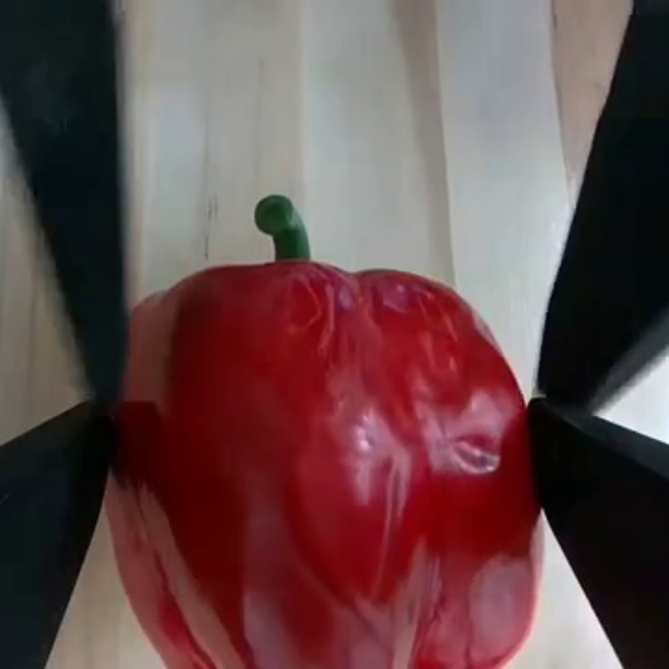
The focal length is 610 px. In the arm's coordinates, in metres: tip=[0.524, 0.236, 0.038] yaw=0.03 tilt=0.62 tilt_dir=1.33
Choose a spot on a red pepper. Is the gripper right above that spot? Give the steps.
Red pepper: pixel (327, 463)
Going straight down, the gripper lands at: (338, 438)
Gap right in the picture ≈ -0.011 m
Gap up in the picture ≈ -0.006 m
Picture right, in the arm's axes = (cos(yaw), sin(yaw)) = (cos(0.03), sin(0.03)) = (1.000, 0.030)
Picture up, in the arm's axes = (-sin(yaw), cos(yaw)) = (-0.030, 1.000)
Move = gap right × picture right + gap up × picture up = -0.011 × (1.000, 0.030) + (-0.006) × (-0.030, 1.000) = (-0.011, -0.006) m
New position = tip + move = (0.524, 0.236) + (-0.011, -0.006) = (0.513, 0.230) m
Distance to move = √((-0.011)² + (-0.006)²) = 0.013 m
Lined up (within 0.02 m)? 0.013 < 0.02, so yes
